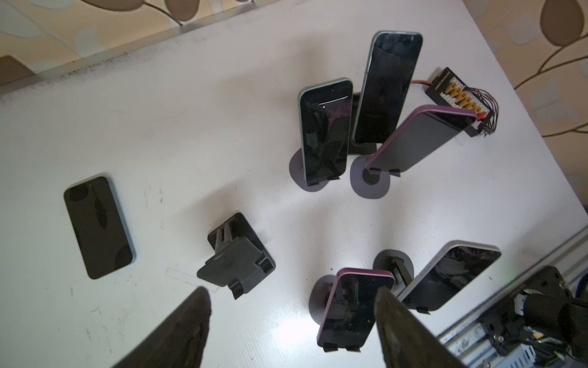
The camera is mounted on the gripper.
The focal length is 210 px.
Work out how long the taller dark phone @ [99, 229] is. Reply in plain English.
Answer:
I'd put the taller dark phone @ [99, 229] at 14.6 centimeters.
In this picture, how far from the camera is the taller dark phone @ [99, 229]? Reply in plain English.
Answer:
Depth: 33.6 centimeters.
